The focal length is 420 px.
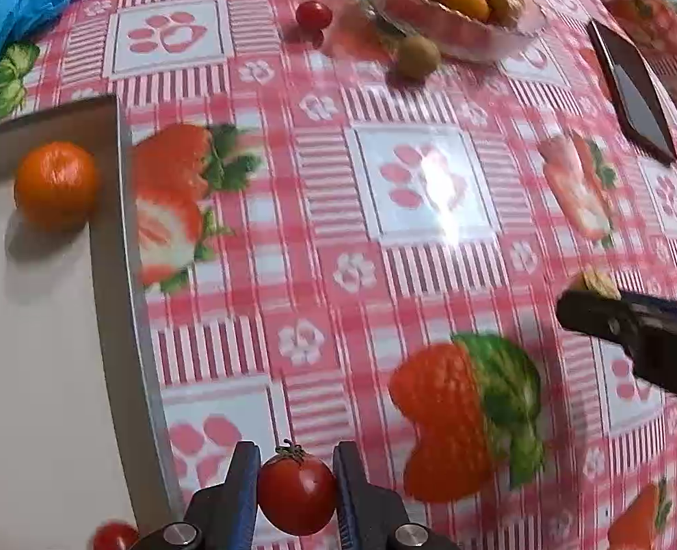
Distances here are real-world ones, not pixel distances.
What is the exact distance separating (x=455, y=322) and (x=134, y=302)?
0.142 metres

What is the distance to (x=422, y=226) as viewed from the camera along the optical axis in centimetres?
20.7

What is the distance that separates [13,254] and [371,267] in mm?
170

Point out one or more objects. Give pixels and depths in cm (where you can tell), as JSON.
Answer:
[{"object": "tangerine", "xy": [57, 187], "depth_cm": 14.1}, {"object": "white tray", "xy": [119, 166], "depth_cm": 14.5}, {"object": "dark phone", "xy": [635, 84]}, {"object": "loose tomato", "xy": [314, 14], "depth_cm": 21.9}, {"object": "glass bowl", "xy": [519, 33]}, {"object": "bench", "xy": [430, 303], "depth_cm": 19.6}]

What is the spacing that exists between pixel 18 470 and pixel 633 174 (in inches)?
17.11

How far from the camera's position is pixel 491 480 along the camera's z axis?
0.179 metres

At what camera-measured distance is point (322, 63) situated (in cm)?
22.5

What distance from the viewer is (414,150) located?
220 mm

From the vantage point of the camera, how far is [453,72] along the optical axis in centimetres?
24.8

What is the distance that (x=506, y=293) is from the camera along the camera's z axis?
20.8 cm

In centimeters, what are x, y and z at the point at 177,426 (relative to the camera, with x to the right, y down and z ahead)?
(-6.6, 6.1, 15.6)

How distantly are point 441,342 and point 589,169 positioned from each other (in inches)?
7.06

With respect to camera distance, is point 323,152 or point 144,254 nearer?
point 144,254

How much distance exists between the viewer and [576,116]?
0.268 metres

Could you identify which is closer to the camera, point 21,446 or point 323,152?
point 21,446

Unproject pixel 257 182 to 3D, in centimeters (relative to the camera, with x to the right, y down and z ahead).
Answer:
(-3.7, -4.5, 19.4)

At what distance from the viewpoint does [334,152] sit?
0.208m

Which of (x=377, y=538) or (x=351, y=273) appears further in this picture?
(x=351, y=273)
